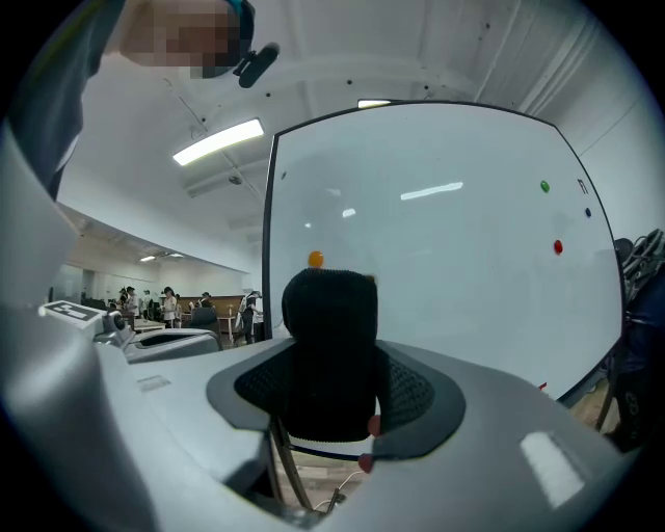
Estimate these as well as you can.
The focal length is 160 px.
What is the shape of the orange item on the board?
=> The orange item on the board is round.
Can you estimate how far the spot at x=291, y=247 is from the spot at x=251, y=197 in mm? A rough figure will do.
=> ~3794 mm.
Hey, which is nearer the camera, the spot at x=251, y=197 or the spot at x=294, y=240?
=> The spot at x=294, y=240.
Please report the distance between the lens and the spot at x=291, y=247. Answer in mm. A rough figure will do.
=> ~319 mm.
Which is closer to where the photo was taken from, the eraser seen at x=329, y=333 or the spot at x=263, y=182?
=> The eraser seen at x=329, y=333.
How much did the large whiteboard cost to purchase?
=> The purchase price of the whiteboard cannot be determined from the photo.
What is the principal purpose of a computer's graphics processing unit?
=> A graphics processing unit is designed principally to render images and perform many calculations in parallel.
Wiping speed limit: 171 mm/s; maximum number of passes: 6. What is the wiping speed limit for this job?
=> The wiping speed limit for this job is 171 mm/s.
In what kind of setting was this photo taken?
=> The photo was taken indoors, in a large room with white walls and a white ceiling.
